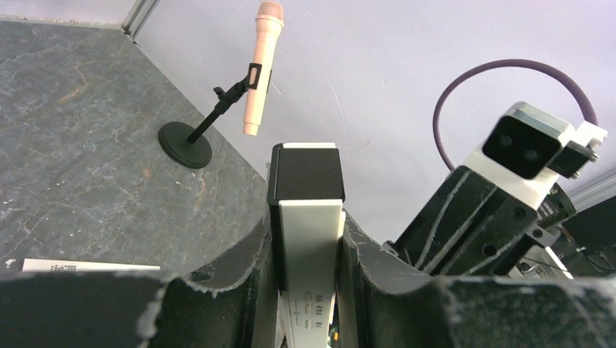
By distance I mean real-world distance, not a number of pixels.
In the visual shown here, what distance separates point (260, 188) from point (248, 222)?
0.129 metres

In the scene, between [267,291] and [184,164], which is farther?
[184,164]

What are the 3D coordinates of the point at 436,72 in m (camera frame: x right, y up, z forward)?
(0.275, 0.226, 0.689)

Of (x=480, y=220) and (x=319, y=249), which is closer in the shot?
(x=319, y=249)

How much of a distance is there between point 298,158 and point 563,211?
0.276 m

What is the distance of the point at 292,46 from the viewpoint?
73.7 centimetres

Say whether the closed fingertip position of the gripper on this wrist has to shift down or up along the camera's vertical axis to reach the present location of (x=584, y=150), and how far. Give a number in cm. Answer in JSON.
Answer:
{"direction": "up", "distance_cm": 3.5}

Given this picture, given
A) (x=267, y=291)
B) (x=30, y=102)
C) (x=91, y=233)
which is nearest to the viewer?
(x=267, y=291)

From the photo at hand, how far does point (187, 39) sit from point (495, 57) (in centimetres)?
71.8

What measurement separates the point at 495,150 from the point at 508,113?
30 mm

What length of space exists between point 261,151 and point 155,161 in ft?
1.018

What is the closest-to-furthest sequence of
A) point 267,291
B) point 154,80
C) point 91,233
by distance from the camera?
1. point 267,291
2. point 91,233
3. point 154,80

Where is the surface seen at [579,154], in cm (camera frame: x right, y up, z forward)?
(17.5, 1.3, 20.3)

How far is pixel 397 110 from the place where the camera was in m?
0.737

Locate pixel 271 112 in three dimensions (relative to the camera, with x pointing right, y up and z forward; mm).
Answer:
(-107, 158, 804)

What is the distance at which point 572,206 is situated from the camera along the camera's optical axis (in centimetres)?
26.3

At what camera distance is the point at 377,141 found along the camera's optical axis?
2.538 ft

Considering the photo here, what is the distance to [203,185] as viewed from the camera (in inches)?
24.64

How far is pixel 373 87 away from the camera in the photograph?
731mm

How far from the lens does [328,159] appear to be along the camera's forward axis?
102 millimetres

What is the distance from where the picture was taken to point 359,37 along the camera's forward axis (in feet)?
2.295

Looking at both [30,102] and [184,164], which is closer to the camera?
[30,102]

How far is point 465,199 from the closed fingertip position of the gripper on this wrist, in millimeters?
129

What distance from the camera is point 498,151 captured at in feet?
0.758

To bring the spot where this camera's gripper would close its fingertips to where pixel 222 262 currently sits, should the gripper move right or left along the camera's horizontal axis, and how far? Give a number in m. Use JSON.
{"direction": "left", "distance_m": 0.022}

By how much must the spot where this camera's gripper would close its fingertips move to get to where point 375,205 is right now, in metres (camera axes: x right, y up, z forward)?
(0.170, -0.064, 0.686)
